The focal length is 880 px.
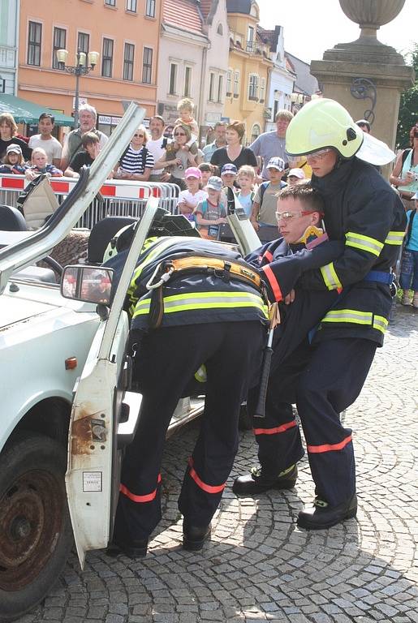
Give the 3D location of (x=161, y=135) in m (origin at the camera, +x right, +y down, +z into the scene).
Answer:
(-0.65, -2.37, 11.86)

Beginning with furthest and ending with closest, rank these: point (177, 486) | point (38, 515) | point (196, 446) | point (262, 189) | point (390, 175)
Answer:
point (390, 175)
point (262, 189)
point (177, 486)
point (196, 446)
point (38, 515)

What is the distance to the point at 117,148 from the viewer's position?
12.1 feet

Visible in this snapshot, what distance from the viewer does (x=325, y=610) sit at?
148 inches

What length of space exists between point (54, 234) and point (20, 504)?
3.56ft

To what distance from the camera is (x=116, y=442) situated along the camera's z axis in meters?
3.45

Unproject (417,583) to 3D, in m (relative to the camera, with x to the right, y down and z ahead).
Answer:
(0.97, 1.27, 4.09)

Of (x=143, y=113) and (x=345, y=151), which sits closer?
(x=143, y=113)

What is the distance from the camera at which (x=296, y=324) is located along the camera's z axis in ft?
15.3

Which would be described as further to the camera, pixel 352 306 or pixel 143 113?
pixel 352 306

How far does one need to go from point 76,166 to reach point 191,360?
7.19 m

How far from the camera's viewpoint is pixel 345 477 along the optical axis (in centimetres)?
467

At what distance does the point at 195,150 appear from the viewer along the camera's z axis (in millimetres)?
11383

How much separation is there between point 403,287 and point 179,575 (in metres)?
7.90

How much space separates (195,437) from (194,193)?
183 inches

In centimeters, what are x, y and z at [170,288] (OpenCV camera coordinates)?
(-17, -10, 380)

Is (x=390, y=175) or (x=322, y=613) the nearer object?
(x=322, y=613)

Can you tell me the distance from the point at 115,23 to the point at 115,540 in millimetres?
47095

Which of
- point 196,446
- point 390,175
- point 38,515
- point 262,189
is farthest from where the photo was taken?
point 390,175

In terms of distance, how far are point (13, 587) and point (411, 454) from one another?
10.7 ft

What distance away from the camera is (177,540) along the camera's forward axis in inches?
173

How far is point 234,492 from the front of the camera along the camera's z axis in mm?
5086

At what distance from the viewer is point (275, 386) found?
4.90m
